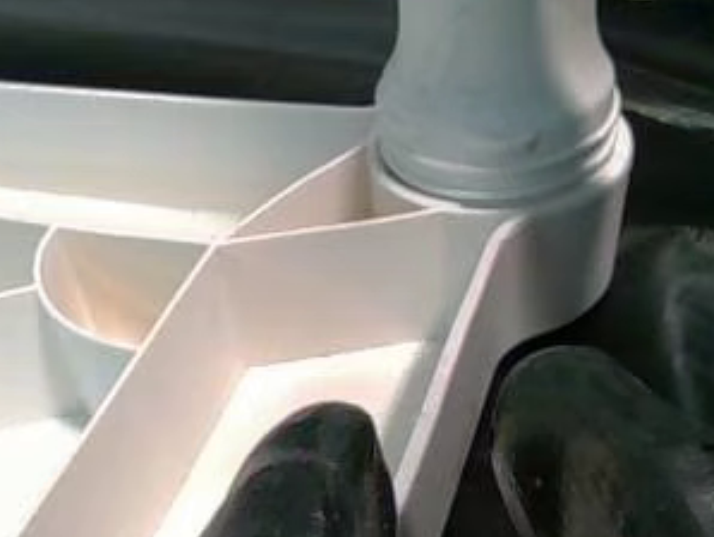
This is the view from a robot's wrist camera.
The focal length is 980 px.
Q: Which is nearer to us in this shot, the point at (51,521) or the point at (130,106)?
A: point at (51,521)
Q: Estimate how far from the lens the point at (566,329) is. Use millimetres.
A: 208
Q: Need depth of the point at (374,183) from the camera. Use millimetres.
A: 198
